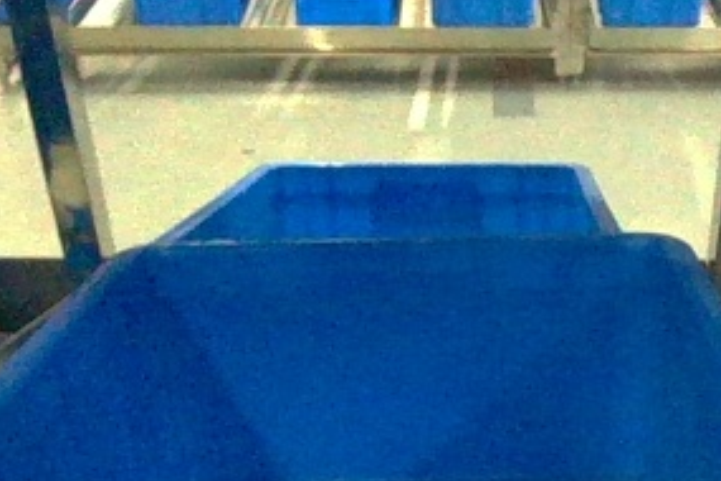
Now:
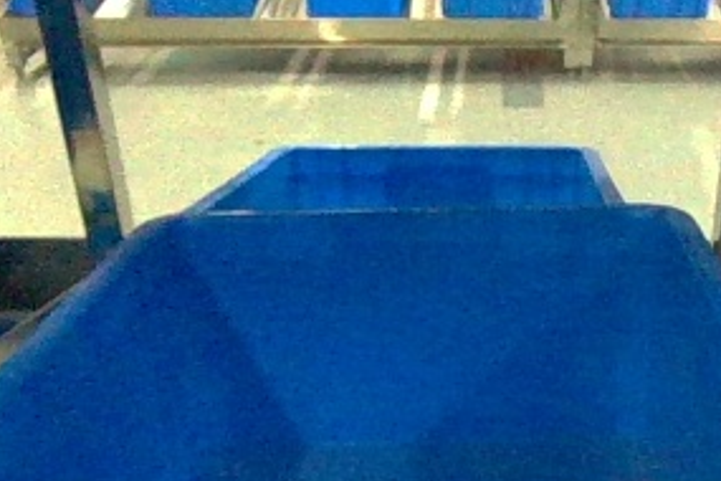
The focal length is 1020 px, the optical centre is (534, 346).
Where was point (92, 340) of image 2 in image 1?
[56, 384]
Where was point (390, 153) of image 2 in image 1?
[378, 170]
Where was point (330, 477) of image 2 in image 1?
out of view
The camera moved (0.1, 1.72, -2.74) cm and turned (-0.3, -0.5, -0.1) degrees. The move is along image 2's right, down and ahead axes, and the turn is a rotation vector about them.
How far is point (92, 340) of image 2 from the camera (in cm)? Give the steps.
Same point in image 1: (56, 384)
Lens distortion: small
Without the rotation = (56, 384) rotated by (0.3, 0.5, 0.1) degrees = (67, 378)
Parallax in y = 378 − 340 = 38 px
Pixels from centre = 378 − 346 = 32 px
Depth = (focal length × move down − pixels from centre × move ahead) / parallax = (1020 × 1.72 − 32 × (-2.74)) / 38 = (1754.4 − (-87.68)) / 38 = 1842.08 / 38 = 48.5 cm
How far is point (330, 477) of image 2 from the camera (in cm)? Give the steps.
Same point in image 1: out of view, so can't triangulate
Estimated depth ≈ 65.7 cm
